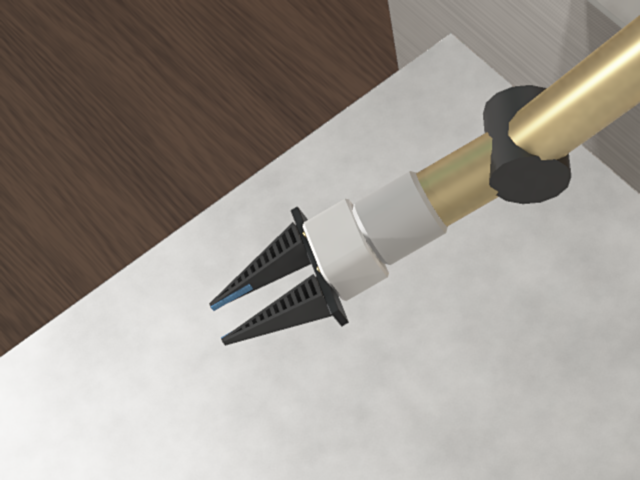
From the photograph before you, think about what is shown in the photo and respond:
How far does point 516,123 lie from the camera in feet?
4.601

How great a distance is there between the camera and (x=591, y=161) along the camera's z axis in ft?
6.440

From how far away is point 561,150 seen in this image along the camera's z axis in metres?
1.383

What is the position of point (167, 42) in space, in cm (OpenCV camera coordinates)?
(-21.9, -28.4, 323.0)

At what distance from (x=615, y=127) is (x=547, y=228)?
402 mm

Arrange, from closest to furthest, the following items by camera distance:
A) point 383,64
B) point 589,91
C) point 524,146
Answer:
point 589,91 < point 524,146 < point 383,64

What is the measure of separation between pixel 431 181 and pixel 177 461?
0.510 meters

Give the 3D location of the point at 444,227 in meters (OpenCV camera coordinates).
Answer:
(0.079, -0.008, 1.435)

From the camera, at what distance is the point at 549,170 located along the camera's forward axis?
4.625 ft

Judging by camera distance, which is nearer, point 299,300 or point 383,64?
point 299,300

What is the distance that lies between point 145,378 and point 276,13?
1.413 metres

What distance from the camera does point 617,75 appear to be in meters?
1.277

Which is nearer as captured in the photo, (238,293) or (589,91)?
(589,91)

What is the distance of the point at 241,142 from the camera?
3113 mm

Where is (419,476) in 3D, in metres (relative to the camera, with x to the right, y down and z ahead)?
(0.080, 0.190, 1.811)

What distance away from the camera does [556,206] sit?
1.941 metres

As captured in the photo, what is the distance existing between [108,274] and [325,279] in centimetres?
160.7

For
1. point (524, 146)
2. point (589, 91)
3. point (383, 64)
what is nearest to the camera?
point (589, 91)

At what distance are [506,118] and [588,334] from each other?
484 millimetres

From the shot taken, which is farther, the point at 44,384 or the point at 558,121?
the point at 44,384

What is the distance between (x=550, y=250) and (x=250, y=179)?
0.278m

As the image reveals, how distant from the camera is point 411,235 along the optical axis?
4.685 feet

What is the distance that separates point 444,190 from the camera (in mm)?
1423
